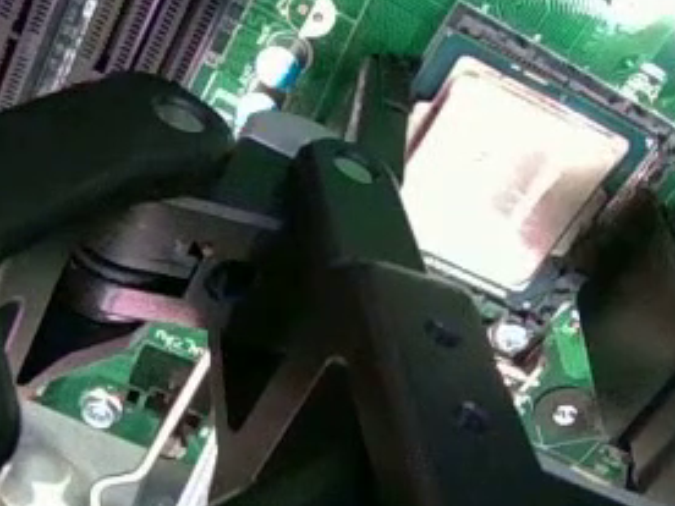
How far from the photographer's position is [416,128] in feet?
0.481

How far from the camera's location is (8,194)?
8.7 centimetres

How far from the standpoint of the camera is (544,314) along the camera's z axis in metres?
0.167

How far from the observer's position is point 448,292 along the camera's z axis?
3.65 inches

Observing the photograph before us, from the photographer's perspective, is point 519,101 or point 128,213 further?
point 519,101

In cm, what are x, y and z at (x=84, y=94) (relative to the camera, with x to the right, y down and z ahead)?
(-2.6, -1.7, 10.4)

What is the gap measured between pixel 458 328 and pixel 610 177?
70mm

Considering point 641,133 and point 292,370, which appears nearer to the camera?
point 292,370

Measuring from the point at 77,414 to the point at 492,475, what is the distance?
133 millimetres

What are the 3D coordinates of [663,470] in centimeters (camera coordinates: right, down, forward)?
(4.0, 2.6, 11.4)

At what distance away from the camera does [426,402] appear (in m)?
0.078

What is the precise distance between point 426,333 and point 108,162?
0.035 meters

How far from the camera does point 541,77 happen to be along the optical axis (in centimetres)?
14.3

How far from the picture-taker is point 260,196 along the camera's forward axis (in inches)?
4.28

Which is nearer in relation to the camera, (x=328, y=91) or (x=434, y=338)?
(x=434, y=338)

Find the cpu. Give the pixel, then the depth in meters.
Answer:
[505, 169], 0.148 meters

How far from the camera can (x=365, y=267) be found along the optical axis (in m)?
0.092

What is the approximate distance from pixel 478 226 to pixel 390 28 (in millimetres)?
35
